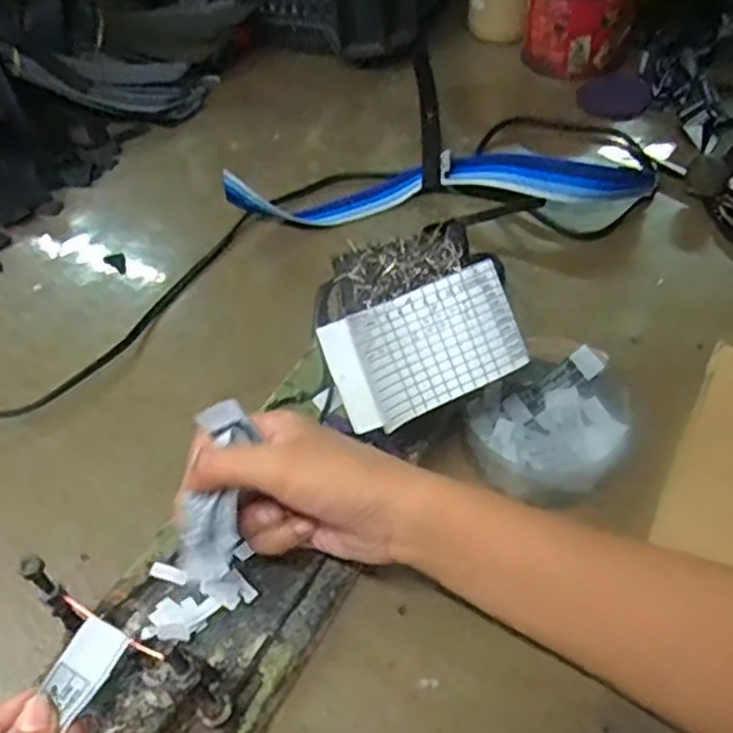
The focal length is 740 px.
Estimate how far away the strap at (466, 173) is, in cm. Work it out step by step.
Edges: (233, 205), (650, 170)
Real span: about 34.2 cm
Apparent span = sqrt((650 - 233)^2 + (205 - 170)^2) = 418 px
Depth = focal length * real span / apparent span = 740 * 34.2 / 418 = 60.5 cm
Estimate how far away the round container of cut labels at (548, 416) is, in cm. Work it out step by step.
Edges: (484, 476), (627, 387)
Real span: about 10.0 cm
Apparent span = sqrt((627 - 484)^2 + (476 - 387)^2) = 168 px
Depth = focal length * real span / apparent span = 740 * 10.0 / 168 = 44.0 cm
